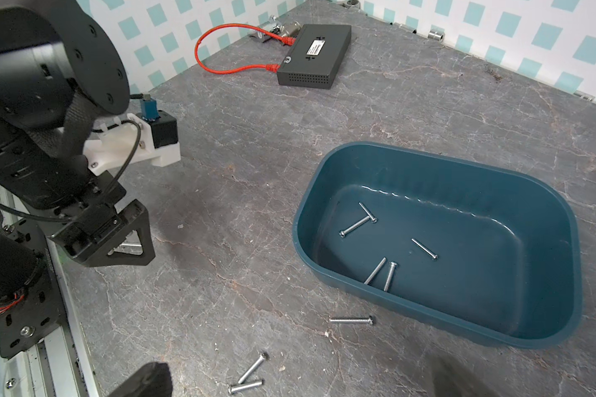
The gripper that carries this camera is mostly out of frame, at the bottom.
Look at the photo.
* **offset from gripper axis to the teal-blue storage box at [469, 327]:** 5 inches right / 3 inches down
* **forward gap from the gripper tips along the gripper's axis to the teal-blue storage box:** 4 inches
